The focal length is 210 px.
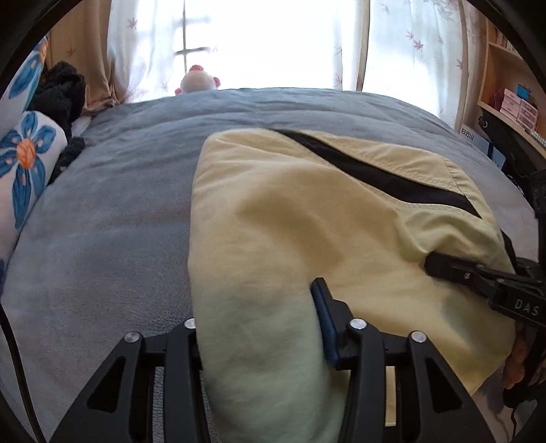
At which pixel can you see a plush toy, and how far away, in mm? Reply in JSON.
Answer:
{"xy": [197, 80], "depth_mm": 666}

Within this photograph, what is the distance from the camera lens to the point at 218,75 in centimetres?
71.1

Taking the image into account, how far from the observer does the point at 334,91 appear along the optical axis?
660 mm

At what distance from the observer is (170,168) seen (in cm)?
25.3

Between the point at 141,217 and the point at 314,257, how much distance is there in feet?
0.609

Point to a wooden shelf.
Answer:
(492,75)

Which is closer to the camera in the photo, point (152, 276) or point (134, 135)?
point (152, 276)

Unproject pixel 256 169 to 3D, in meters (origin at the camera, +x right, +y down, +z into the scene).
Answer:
(-0.010, -0.040, 0.132)

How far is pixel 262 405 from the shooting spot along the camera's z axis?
56mm

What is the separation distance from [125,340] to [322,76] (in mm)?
1037

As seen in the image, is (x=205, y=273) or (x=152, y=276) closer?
(x=205, y=273)

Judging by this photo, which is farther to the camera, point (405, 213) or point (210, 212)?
point (405, 213)

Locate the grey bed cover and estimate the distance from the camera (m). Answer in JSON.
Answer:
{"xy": [102, 222], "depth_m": 0.190}

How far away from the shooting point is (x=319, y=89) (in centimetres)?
66.3

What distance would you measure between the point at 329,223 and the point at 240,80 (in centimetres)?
90.7

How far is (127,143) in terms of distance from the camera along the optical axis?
32.0 centimetres

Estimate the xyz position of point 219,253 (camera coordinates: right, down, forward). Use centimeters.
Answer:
(-2.4, 1.0, 9.4)

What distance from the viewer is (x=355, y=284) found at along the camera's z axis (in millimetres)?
125

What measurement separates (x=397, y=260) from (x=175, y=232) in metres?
0.194

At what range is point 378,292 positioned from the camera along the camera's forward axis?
12.0 centimetres

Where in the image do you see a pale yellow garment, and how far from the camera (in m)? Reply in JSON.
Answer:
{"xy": [306, 211], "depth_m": 0.127}
